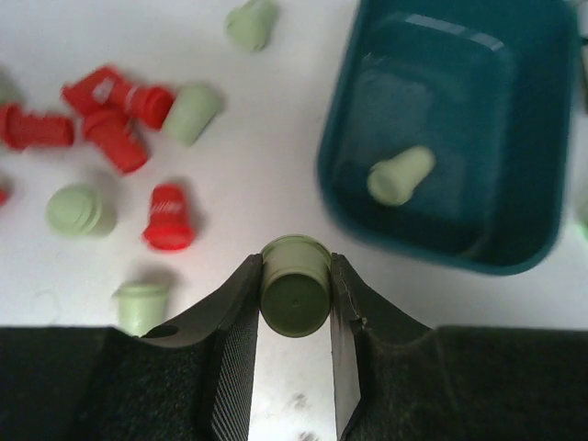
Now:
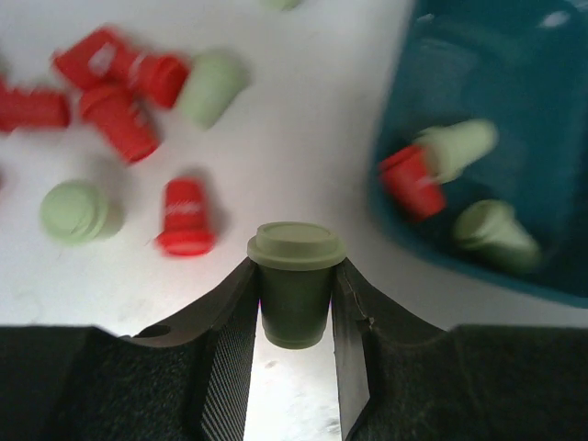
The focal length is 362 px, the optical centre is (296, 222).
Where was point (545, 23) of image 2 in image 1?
[469, 61]
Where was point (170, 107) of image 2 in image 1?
[158, 129]
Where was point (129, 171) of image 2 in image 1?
[122, 181]
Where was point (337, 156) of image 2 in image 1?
[298, 167]
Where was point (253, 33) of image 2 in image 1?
[228, 69]
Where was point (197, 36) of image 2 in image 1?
[181, 72]
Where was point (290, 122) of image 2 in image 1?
[258, 140]
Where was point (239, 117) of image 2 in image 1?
[216, 136]
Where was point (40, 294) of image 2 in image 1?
[42, 285]
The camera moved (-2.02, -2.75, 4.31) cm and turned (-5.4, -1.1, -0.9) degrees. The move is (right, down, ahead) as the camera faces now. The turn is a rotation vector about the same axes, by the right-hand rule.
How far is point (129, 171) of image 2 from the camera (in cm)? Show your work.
Same point in image 1: (122, 181)
Lens distortion: small
Without the rotation = (122, 181) rotated by (5.4, 1.1, 0.9) degrees = (129, 144)
Disparity in y = 144 - 171 = -27 px
Pixels from centre = 144 - 222 = -78 px
Depth = (focal length · move down - pixels from centre · move ahead) / disparity = (362 · (-2.75) - (-78) · 4.31) / (-27) = (-995.5 - (-336.18)) / (-27) = -659.32 / (-27) = 24.4 cm
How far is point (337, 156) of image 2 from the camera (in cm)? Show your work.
Same point in image 1: (298, 167)
Lens distortion: small
Without the rotation = (298, 167) rotated by (5.4, 1.1, 0.9) degrees = (306, 132)
Disparity in x = 306 - 337 = -31 px
Pixels from centre = 306 - 296 = 10 px
Depth = (focal length · move right - pixels from centre · move ahead) / disparity = (362 · (-2.02) - 10 · 4.31) / (-31) = (-731.24 - 43.1) / (-31) = -774.34 / (-31) = 25.0 cm
